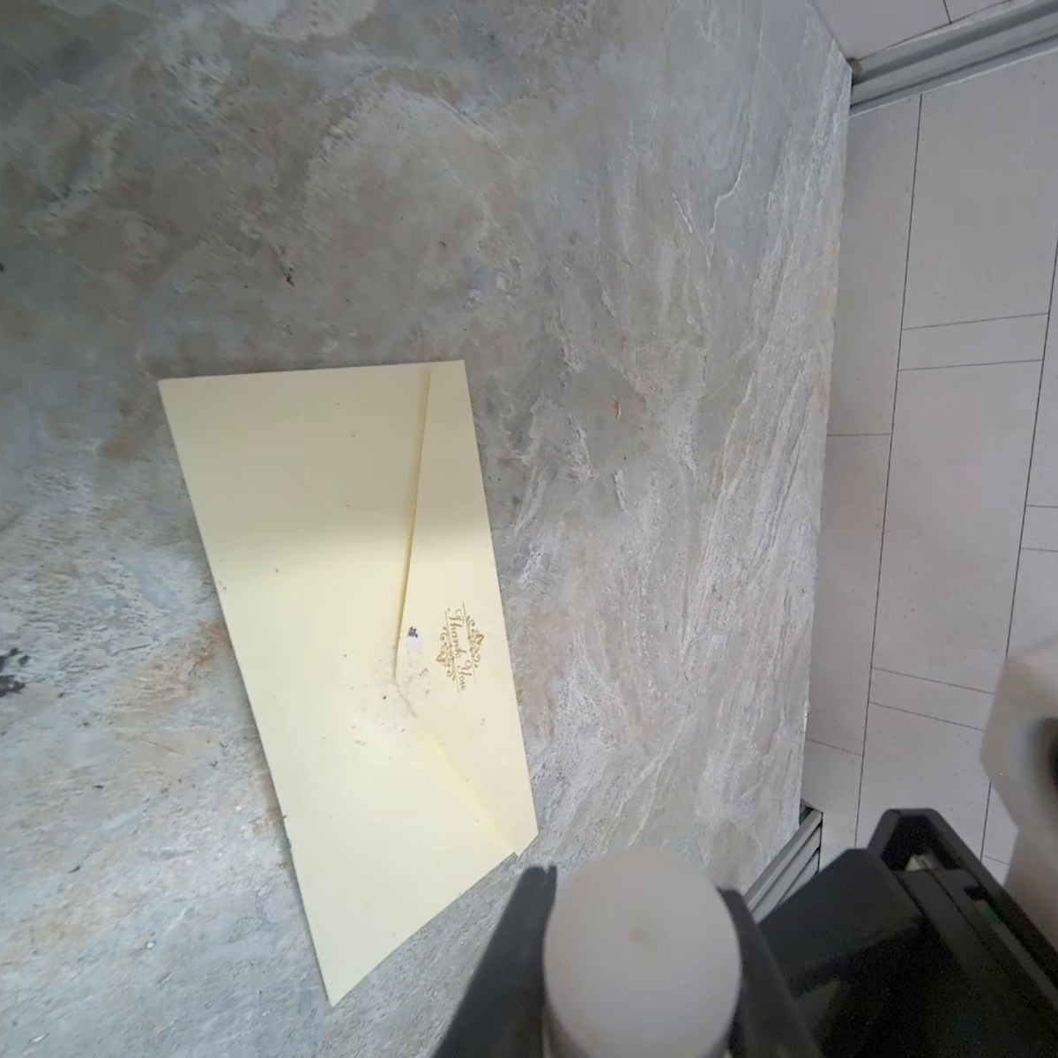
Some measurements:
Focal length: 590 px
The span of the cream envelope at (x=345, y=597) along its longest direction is 21.9cm.
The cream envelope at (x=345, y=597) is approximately 10.5cm in width.
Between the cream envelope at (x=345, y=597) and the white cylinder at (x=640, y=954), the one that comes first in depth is the white cylinder.
